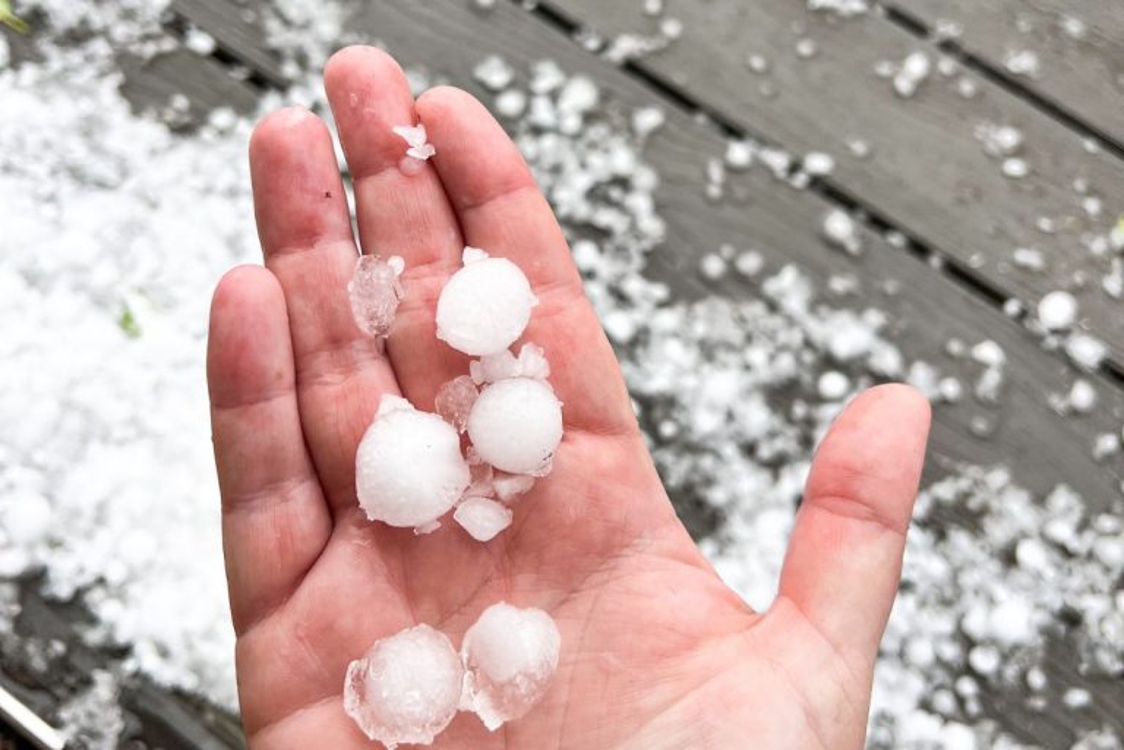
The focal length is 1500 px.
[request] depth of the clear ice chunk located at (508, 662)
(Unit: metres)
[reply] 0.250 metres
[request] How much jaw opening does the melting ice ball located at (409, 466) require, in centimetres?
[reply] 1.9 centimetres
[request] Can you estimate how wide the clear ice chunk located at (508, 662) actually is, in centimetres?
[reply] 1.6 centimetres
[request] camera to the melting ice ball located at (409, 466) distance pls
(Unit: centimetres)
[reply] 26.1 centimetres
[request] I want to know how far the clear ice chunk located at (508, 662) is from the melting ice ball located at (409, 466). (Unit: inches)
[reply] 1.5 inches
